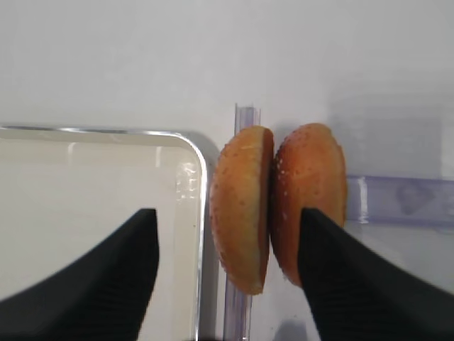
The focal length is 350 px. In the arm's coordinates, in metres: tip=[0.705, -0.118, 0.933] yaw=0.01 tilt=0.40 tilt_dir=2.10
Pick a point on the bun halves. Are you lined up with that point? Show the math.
Bun halves: pixel (280, 207)
Going straight down, the gripper lands at: (243, 213)
Gap right in the picture ~ 0.015 m
Gap up in the picture ~ -0.001 m
Picture right, in the arm's axes = (cos(yaw), sin(yaw)) = (cos(0.01), sin(0.01)) = (1.000, 0.010)
Picture up, in the arm's axes = (-sin(yaw), cos(yaw)) = (-0.010, 1.000)
Move = gap right * picture right + gap up * picture up = 0.015 * (1.000, 0.010) + (-0.001) * (-0.010, 1.000) = (0.015, -0.001) m
Goal = tip + move = (0.705, -0.118) + (0.015, -0.001) = (0.720, -0.119) m
Length of the move = sqrt(0.015**2 + (-0.001)**2) = 0.015 m
Lined up (within 0.02 m)? 0.015 < 0.02, so yes
